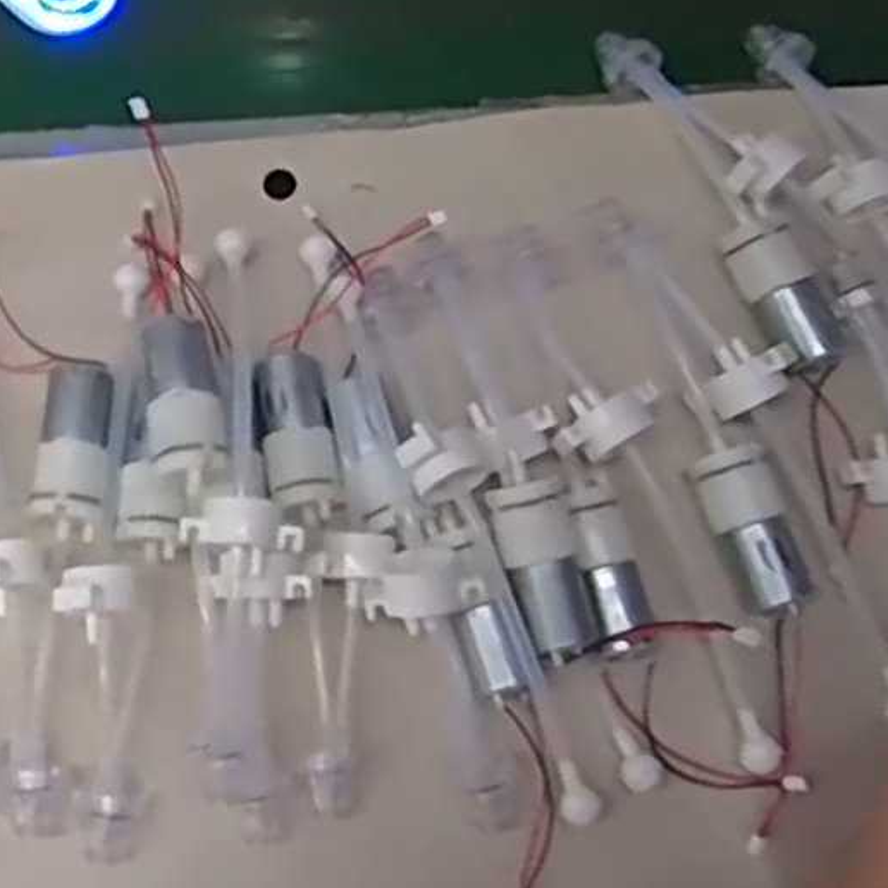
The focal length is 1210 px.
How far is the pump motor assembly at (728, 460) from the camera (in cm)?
43.6
